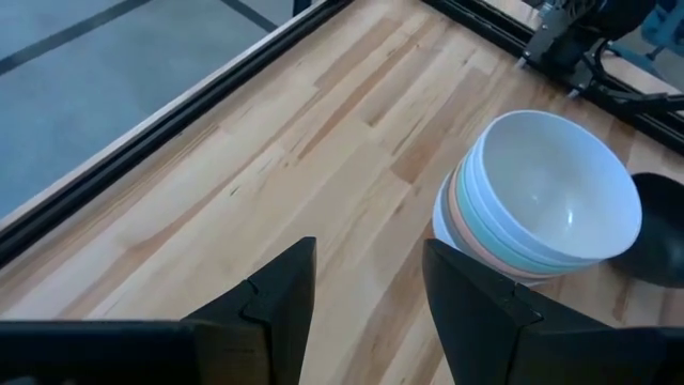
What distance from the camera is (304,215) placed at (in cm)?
41.8

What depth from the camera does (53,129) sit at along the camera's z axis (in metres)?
1.346

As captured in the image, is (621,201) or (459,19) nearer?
(621,201)

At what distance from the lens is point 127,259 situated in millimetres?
358

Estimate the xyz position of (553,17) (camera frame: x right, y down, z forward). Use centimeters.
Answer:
(40.3, -34.3, 66.1)

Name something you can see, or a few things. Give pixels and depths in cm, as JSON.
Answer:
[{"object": "black bowl", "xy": [659, 231], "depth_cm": 47.7}]

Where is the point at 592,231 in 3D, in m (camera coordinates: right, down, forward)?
(0.226, 0.033, 0.312)

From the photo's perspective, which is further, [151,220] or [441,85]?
[441,85]

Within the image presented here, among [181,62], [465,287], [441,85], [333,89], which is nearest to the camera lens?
[465,287]

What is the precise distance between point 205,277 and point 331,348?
0.496 ft

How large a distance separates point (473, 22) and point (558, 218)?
472 mm

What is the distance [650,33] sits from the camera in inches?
71.90

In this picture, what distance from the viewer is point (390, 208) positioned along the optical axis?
0.446 m

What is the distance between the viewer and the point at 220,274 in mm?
369

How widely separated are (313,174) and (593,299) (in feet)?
1.293

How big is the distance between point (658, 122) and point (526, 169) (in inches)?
18.35

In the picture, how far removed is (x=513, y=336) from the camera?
61 mm

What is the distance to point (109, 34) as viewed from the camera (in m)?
1.615
